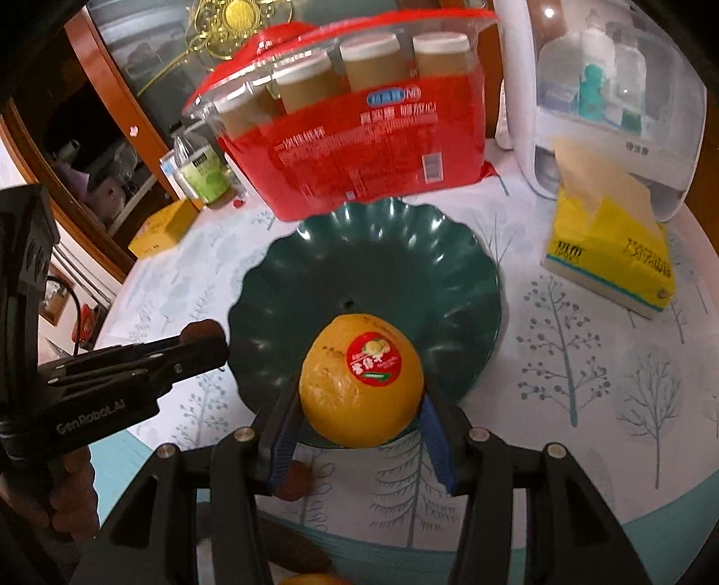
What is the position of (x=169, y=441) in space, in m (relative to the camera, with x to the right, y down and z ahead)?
(-0.210, 0.144, 0.222)

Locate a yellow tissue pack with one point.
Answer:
[611, 243]

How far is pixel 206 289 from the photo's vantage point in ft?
1.077

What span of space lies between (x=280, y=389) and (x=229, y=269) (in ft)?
0.668

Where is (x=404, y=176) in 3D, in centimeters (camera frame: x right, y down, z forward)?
(4.9, -14.8, 27.7)

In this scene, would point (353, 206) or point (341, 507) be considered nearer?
point (341, 507)

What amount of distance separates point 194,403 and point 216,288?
0.152 metres

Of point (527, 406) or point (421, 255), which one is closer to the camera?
point (527, 406)

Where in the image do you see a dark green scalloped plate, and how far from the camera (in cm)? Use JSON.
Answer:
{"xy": [382, 266], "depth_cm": 25.1}

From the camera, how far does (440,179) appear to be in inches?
11.07

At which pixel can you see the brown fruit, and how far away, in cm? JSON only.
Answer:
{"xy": [201, 332], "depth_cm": 15.1}

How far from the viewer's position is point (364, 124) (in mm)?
217

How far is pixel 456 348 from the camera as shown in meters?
0.185

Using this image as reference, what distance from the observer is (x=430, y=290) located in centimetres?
22.5

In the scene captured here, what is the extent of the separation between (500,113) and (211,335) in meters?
0.476

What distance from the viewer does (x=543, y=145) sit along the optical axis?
0.610 feet

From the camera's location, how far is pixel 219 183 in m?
0.417

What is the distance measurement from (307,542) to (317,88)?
1.217ft

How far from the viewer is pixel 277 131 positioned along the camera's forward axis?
0.701ft

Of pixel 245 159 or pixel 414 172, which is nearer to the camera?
pixel 245 159

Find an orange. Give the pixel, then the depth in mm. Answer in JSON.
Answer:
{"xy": [360, 392], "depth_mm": 89}
